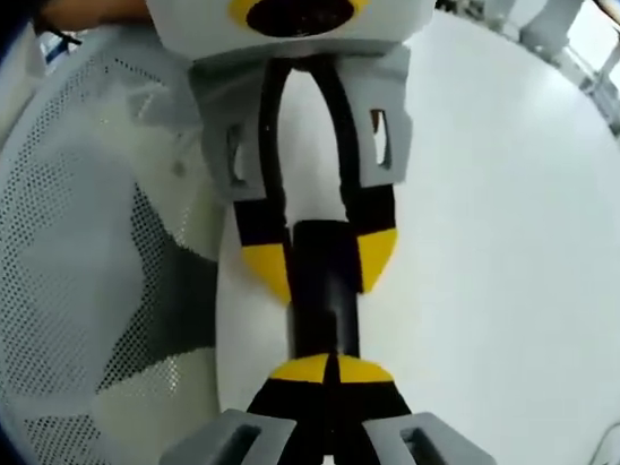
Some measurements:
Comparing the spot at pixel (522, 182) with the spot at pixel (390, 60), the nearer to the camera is the spot at pixel (390, 60).
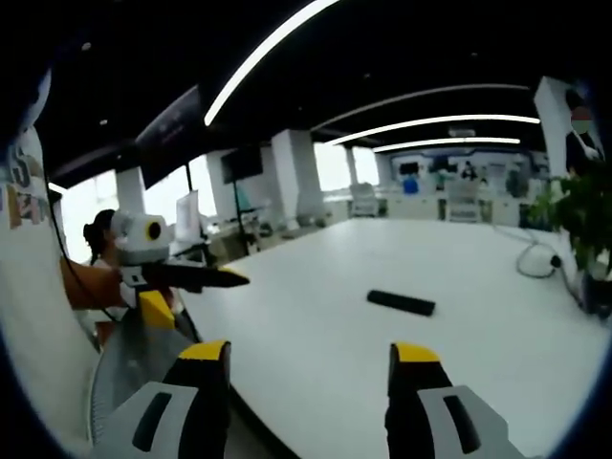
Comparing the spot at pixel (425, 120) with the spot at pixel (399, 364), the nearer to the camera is the spot at pixel (399, 364).
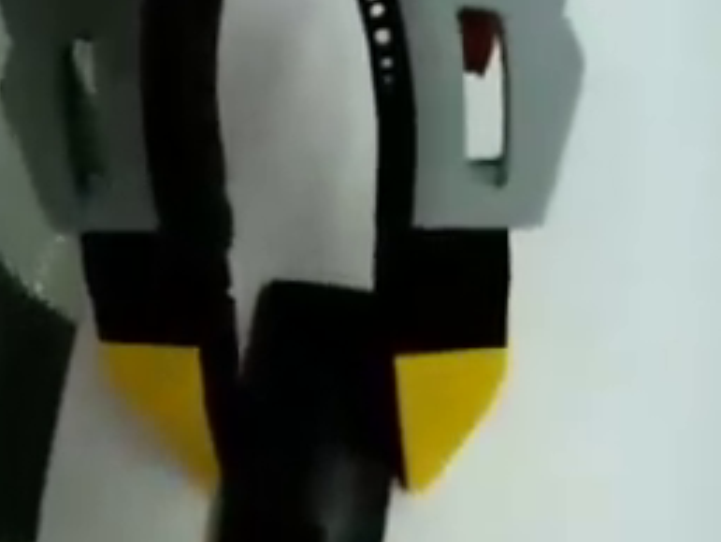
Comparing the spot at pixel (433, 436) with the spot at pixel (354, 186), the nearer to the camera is the spot at pixel (433, 436).
